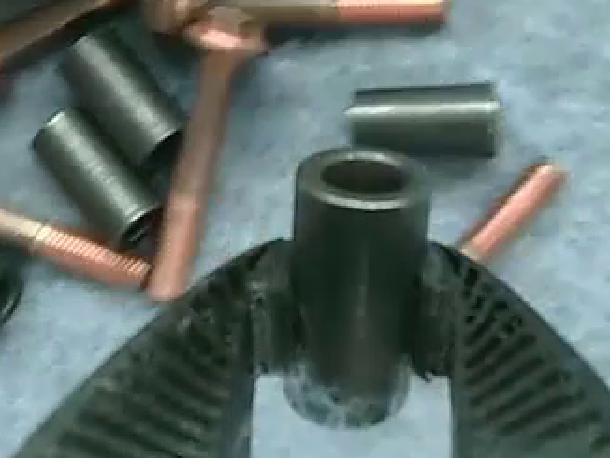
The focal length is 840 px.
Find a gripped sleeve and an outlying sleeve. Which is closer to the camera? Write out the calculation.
Gripped sleeve: at (362, 217), depth: about 10.6 cm
Outlying sleeve: at (423, 118), depth: about 19.7 cm
Compare the depths: 10.6 < 19.7
Answer: gripped sleeve
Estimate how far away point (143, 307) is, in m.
0.218
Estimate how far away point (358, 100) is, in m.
0.202
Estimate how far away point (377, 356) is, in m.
0.113
